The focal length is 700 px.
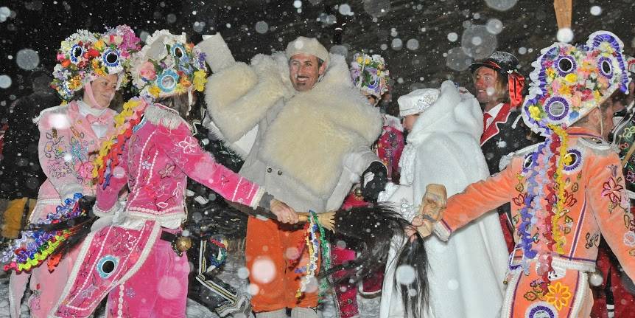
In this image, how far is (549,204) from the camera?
3414mm

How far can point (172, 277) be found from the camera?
398cm

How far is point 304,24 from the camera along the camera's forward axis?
41.3 feet

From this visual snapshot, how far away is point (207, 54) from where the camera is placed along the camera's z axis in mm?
5723

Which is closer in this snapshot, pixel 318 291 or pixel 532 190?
pixel 532 190

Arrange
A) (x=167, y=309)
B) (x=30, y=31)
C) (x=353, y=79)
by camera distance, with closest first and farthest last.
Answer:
(x=167, y=309) < (x=353, y=79) < (x=30, y=31)

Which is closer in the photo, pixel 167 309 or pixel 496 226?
pixel 167 309

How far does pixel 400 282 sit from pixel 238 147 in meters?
1.93

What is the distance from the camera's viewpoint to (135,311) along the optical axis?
151 inches

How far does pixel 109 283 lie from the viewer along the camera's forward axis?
3.81 meters

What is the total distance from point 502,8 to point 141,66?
8364 millimetres

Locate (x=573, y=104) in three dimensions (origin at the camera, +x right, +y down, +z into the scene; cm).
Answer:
(126, -27, 347)

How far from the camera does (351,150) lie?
5.12 meters

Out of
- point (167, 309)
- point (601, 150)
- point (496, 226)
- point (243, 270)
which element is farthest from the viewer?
point (243, 270)

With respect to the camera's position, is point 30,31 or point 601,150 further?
point 30,31

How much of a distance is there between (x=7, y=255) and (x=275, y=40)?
352 inches

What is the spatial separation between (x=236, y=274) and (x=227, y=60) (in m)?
3.92

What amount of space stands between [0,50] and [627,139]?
34.1ft

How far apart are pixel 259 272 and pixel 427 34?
304 inches

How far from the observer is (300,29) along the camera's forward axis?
12602 millimetres

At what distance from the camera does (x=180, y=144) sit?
3949 millimetres

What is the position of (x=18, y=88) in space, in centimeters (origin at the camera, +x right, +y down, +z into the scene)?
(-526, -123, 1239)

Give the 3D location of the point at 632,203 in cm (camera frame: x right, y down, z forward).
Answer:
(241, 34, 539)
